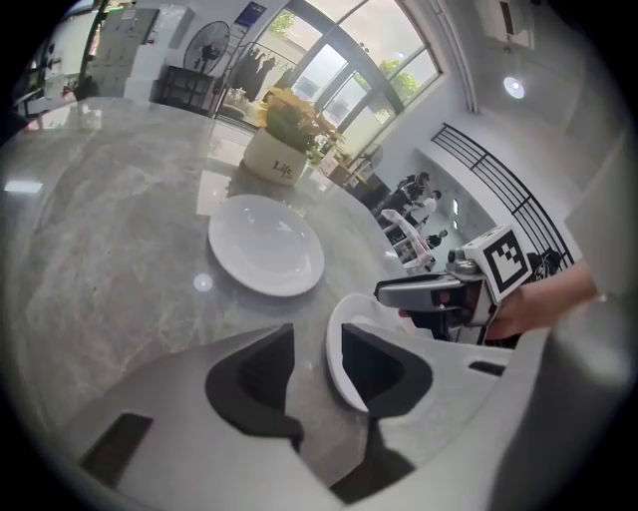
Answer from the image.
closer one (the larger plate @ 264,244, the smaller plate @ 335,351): the smaller plate
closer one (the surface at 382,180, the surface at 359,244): the surface at 359,244
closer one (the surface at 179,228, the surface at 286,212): the surface at 179,228
